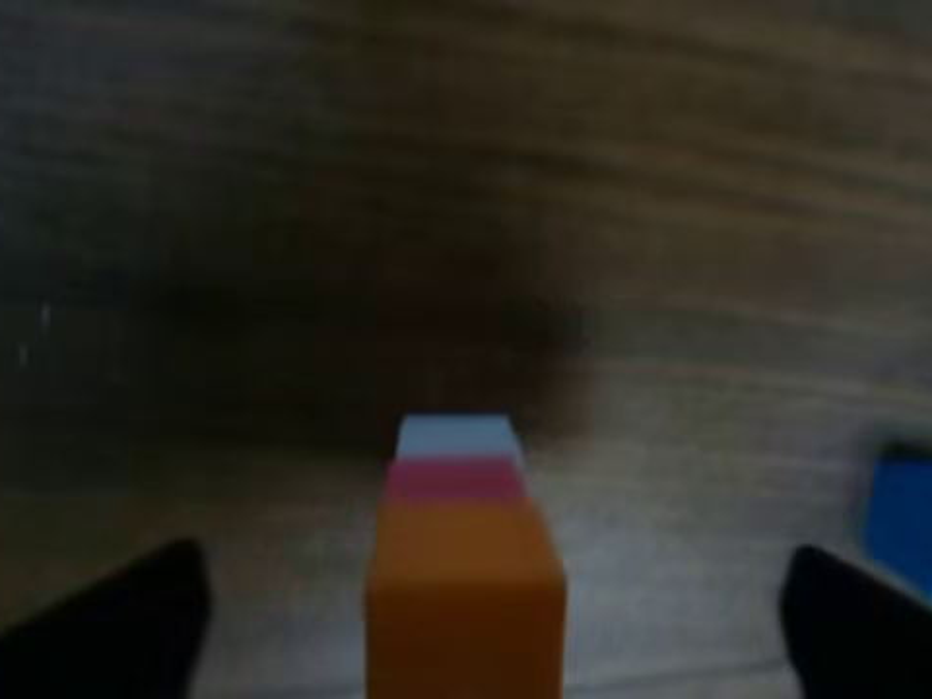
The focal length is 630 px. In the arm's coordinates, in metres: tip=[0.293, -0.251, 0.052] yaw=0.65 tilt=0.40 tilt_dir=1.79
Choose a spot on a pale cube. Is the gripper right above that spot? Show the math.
Pale cube: pixel (457, 437)
Going straight down, the gripper lands at: (488, 583)
Offset right in the image ≈ -0.002 m
Offset up in the image ≈ 0.012 m
Image right, in the arm's axes = (cos(yaw), sin(yaw)) = (cos(0.65), sin(0.65)) = (0.796, 0.605)
Image up, in the arm's axes = (-sin(yaw), cos(yaw)) = (-0.605, 0.796)
Move = offset right · image right + offset up · image up = -0.002 · (0.796, 0.605) + 0.012 · (-0.605, 0.796) = (-0.009, 0.008) m
Goal = tip + move = (0.293, -0.251) + (-0.009, 0.008) = (0.284, -0.243) m
Length of the move = √((-0.009)² + 0.008²) = 0.012 m
Lined up (within 0.02 m)? 0.012 < 0.02, so yes
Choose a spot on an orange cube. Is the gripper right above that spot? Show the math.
Orange cube: pixel (465, 591)
Going straight down, the gripper lands at: (488, 583)
Offset right in the image ≈ -0.005 m
Offset up in the image ≈ 0.007 m
Image right, in the arm's axes = (cos(yaw), sin(yaw)) = (cos(0.65), sin(0.65)) = (0.796, 0.605)
Image up, in the arm's axes = (-sin(yaw), cos(yaw)) = (-0.605, 0.796)
Move = offset right · image right + offset up · image up = -0.005 · (0.796, 0.605) + 0.007 · (-0.605, 0.796) = (-0.008, 0.003) m
Goal = tip + move = (0.293, -0.251) + (-0.008, 0.003) = (0.285, -0.248) m
Length of the move = √((-0.008)² + 0.003²) = 0.009 m
Lined up (within 0.02 m)? 0.009 < 0.02, so yes
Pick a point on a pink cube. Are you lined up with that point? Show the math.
Pink cube: pixel (457, 478)
Going straight down, the gripper lands at: (488, 583)
Offset right in the image ≈ -0.004 m
Offset up in the image ≈ 0.010 m
Image right, in the arm's axes = (cos(yaw), sin(yaw)) = (cos(0.65), sin(0.65)) = (0.796, 0.605)
Image up, in the arm's axes = (-sin(yaw), cos(yaw)) = (-0.605, 0.796)
Move = offset right · image right + offset up · image up = -0.004 · (0.796, 0.605) + 0.010 · (-0.605, 0.796) = (-0.009, 0.006) m
Goal = tip + move = (0.293, -0.251) + (-0.009, 0.006) = (0.284, -0.245) m
Length of the move = √((-0.009)² + 0.006²) = 0.011 m
Lined up (within 0.02 m)? 0.011 < 0.02, so yes
